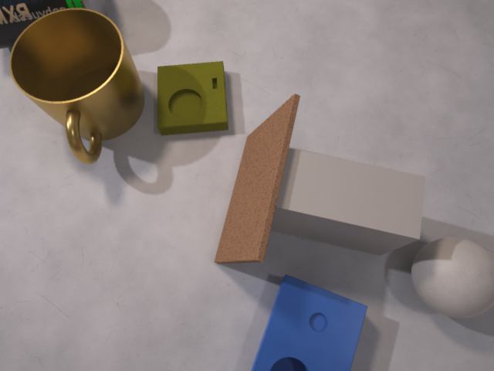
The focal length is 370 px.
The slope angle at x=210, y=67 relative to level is 0°.
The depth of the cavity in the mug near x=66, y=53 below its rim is 7.1 centimeters.
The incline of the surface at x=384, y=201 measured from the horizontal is 0°.
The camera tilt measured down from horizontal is 72°.
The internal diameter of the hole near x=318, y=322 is 1.3 centimeters.
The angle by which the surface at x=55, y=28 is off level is 89°.
